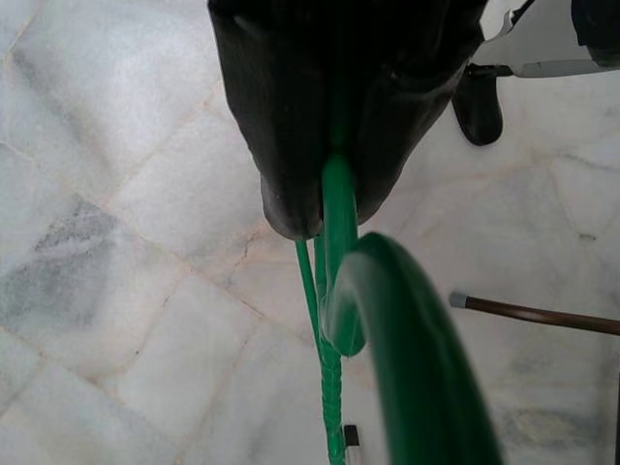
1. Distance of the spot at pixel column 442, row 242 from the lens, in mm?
668 mm
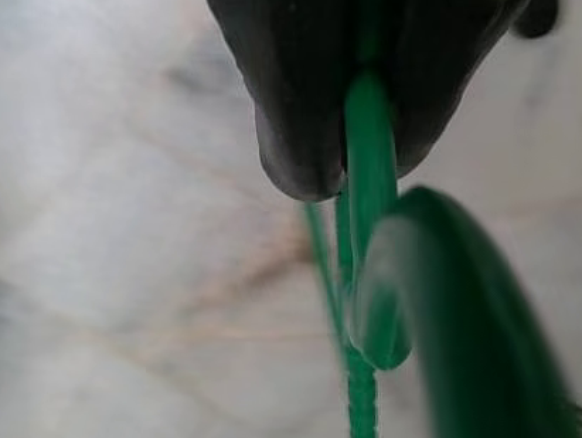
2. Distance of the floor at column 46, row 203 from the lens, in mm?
674 mm
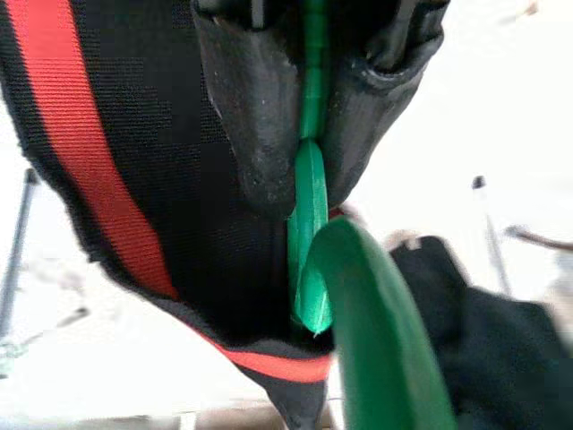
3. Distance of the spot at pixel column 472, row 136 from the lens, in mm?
896 mm
